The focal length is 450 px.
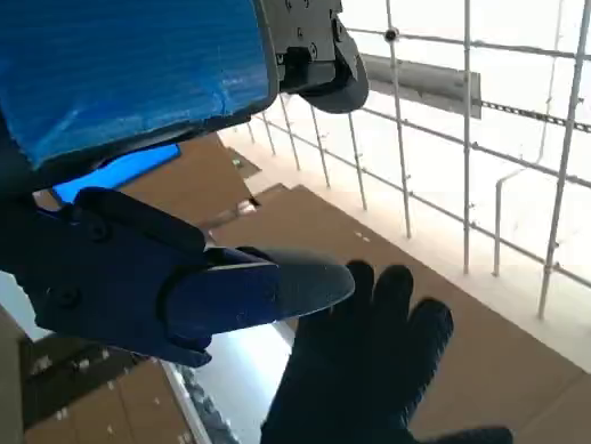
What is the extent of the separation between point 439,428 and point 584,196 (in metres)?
1.455

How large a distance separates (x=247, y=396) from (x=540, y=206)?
209.7 centimetres

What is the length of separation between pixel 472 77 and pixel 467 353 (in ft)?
5.050

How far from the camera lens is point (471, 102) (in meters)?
2.700

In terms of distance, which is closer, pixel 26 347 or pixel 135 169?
pixel 135 169

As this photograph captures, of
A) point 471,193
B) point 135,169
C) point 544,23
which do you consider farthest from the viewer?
point 471,193

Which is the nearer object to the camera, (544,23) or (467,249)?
(544,23)

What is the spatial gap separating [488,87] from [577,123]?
1.732 ft

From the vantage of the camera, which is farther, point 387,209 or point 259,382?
point 387,209

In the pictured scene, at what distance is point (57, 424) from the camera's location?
2.334 meters

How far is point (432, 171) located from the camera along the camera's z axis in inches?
129.75

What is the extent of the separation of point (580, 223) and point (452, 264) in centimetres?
80.8

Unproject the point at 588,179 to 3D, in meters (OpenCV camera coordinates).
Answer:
(1.525, -0.220, 2.374)

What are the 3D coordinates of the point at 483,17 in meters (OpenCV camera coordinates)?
(0.993, -1.082, 2.411)

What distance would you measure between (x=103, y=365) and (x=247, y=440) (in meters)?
0.978

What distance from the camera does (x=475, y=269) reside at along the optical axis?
3007mm

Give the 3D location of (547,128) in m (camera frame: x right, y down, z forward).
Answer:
(1.349, -0.502, 2.443)

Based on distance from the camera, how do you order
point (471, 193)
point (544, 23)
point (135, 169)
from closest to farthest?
1. point (135, 169)
2. point (544, 23)
3. point (471, 193)

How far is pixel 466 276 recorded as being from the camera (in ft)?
9.737

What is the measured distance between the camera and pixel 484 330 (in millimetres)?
2454

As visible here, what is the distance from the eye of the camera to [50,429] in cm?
231.1

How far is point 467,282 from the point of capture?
292.7 centimetres

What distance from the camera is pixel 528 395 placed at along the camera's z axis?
2.129 meters
